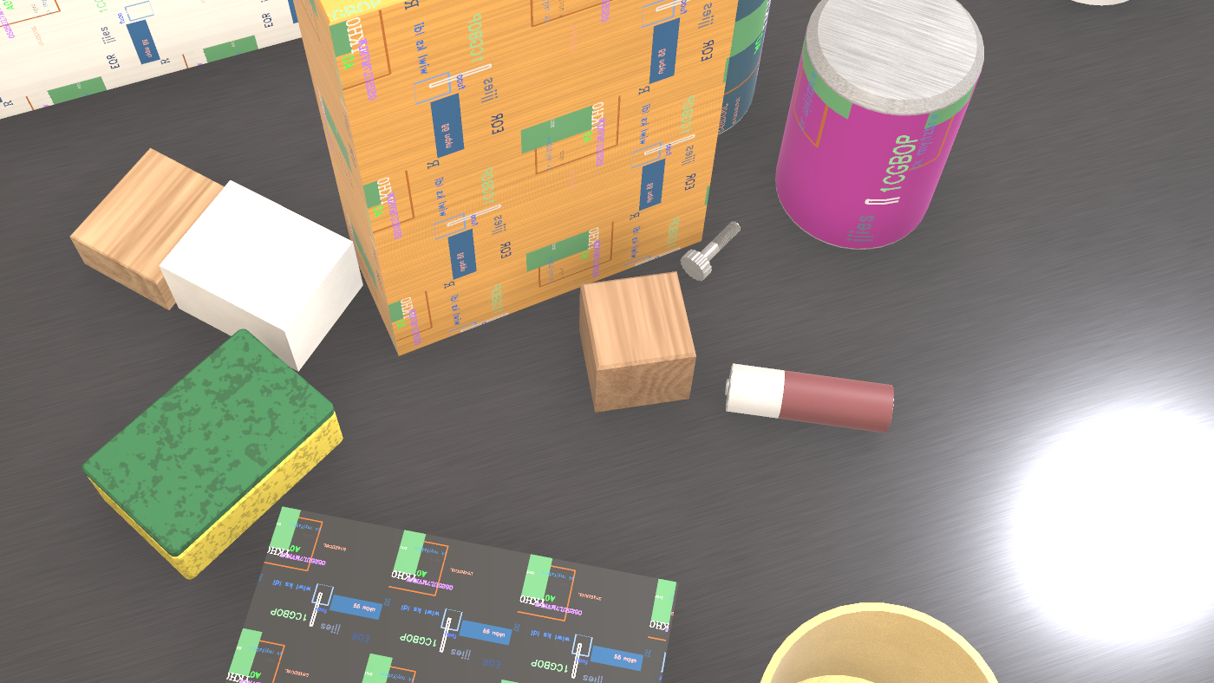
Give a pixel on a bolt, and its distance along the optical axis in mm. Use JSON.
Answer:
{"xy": [702, 258], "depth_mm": 659}

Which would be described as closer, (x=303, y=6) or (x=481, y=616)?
(x=303, y=6)

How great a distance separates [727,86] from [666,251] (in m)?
0.08

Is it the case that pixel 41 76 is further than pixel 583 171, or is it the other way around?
pixel 41 76

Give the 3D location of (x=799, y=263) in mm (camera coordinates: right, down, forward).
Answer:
(89, -36, 675)

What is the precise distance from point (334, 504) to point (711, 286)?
0.20 m

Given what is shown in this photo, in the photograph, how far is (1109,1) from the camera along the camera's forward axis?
0.75 meters

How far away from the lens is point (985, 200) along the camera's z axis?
695mm

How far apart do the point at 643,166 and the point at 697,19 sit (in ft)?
0.28

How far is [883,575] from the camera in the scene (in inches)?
23.73

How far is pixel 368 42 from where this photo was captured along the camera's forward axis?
468 millimetres

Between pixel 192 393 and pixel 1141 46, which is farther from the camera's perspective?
pixel 1141 46

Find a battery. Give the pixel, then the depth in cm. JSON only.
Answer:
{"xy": [809, 398], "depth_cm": 61.9}

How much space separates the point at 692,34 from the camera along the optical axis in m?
0.54

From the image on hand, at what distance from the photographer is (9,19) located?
2.143ft

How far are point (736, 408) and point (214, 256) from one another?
0.767ft

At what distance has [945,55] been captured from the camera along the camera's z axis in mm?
596

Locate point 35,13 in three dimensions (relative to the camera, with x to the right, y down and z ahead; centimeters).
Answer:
(-25.8, -14.8, 65.6)

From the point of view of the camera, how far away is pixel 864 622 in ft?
1.70
